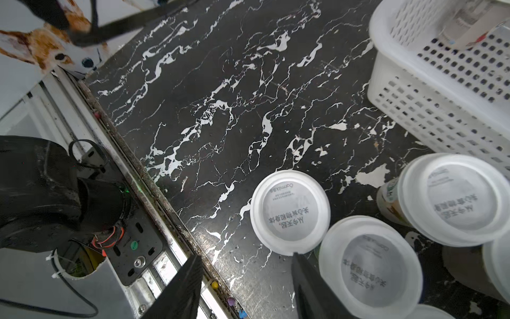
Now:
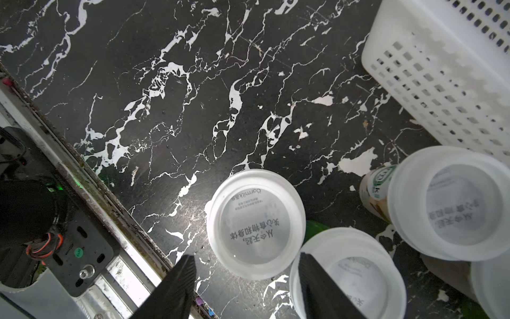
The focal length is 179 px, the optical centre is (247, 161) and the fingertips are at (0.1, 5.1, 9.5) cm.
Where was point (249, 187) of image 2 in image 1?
[284, 180]
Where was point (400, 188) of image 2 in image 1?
[406, 184]
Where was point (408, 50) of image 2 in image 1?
[400, 86]
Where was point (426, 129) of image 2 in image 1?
[430, 148]
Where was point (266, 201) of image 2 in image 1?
[297, 194]
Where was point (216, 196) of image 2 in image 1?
[258, 188]
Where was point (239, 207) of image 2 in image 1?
[275, 198]
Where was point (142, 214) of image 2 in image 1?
[187, 215]
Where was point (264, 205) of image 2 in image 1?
[295, 197]
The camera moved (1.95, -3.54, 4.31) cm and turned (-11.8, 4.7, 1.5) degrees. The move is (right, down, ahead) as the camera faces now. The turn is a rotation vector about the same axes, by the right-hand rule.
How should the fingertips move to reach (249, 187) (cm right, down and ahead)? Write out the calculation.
In image 1: (284, 180)
Lens distortion: small
Corrected for the turn = (284, 180) rotated by (11.8, -4.7, -1.5) degrees = (269, 142)
Parallax in y = 142 - 187 = -45 px
Pixels from centre = 142 - 161 = -19 px
Depth = (focal length * move down - pixels from centre * move ahead) / parallax = (179 * (-3.54) - (-19) * 4.31) / (-45) = (-633.66 - (-81.89)) / (-45) = -551.77 / (-45) = 12.3 cm
Right of the camera = (x - centre x) * depth / focal length = (249 - 247) * 12.3 / 179 = 0.1 cm
Down from the camera = (y - centre y) * depth / focal length = (187 - 161) * 12.3 / 179 = 1.8 cm
Offset = (right, down, depth) - fingertips = (0.1, 1.8, 12.3) - (0.1, 5.1, 9.5) = (0.0, -3.3, 2.8) cm
If I closed now, would that point be between the fingertips? no
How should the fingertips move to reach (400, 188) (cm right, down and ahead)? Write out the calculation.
In image 1: (406, 184)
Lens distortion: small
Corrected for the turn = (406, 184) rotated by (11.8, -4.7, -1.5) degrees = (381, 143)
Parallax in y = 143 - 188 = -45 px
Pixels from centre = 143 - 161 = -18 px
Depth = (focal length * move down - pixels from centre * move ahead) / parallax = (179 * (-3.54) - (-18) * 4.31) / (-45) = (-633.66 - (-77.58)) / (-45) = -556.08 / (-45) = 12.4 cm
Right of the camera ~ 10.7 cm
Down from the camera ~ 1.7 cm
Offset = (right, down, depth) - fingertips = (10.7, 1.7, 12.4) - (0.1, 5.1, 9.5) = (10.6, -3.4, 2.9) cm
If I closed now, would that point be between the fingertips? no
